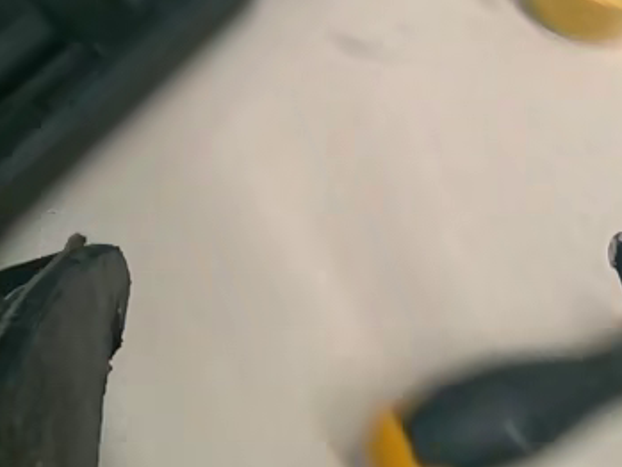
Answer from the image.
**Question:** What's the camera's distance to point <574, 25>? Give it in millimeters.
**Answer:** about 225 mm

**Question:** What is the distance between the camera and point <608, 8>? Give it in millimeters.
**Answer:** about 217 mm

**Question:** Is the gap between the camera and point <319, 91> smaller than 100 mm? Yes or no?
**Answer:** no

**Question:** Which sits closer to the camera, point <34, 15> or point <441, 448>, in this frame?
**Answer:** point <441, 448>

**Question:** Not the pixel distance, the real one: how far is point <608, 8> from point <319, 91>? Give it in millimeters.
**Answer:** about 97 mm

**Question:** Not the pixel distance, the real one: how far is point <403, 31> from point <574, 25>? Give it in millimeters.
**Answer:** about 57 mm

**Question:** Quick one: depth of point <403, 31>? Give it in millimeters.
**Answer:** about 227 mm

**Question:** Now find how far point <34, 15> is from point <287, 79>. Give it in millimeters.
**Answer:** about 76 mm

